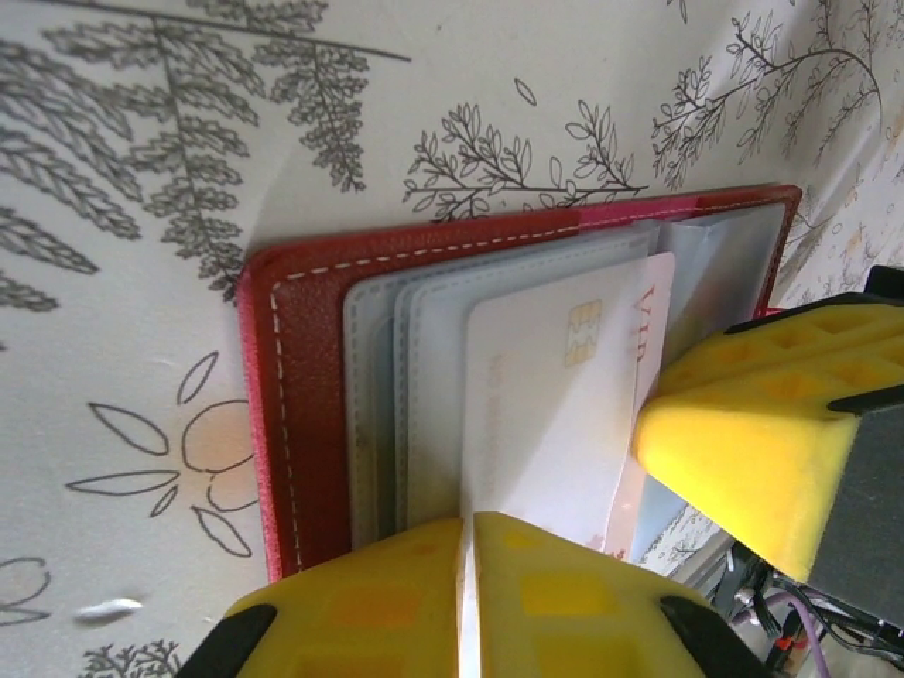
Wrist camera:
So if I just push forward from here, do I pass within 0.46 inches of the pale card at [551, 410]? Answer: No.
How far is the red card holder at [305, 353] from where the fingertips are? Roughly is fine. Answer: 2 inches.
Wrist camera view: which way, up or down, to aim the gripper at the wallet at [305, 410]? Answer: Up.
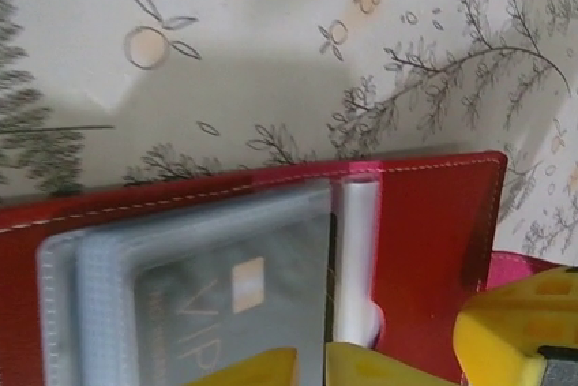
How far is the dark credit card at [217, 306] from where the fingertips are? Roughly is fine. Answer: 1 inch.
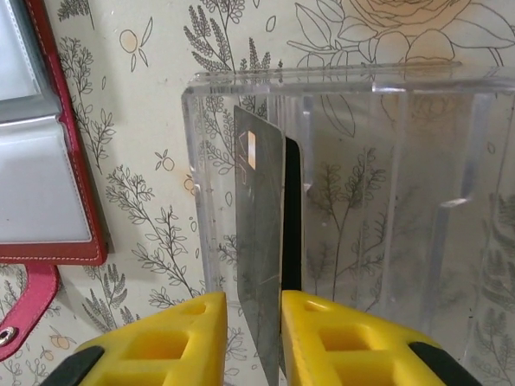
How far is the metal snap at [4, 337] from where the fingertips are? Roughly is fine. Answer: 6 inches.
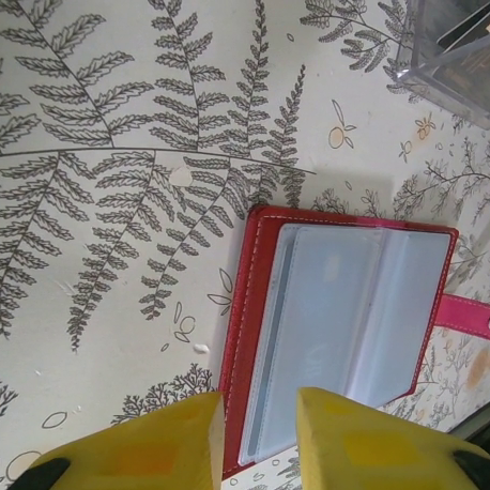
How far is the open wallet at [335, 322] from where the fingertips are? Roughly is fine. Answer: 3 inches.
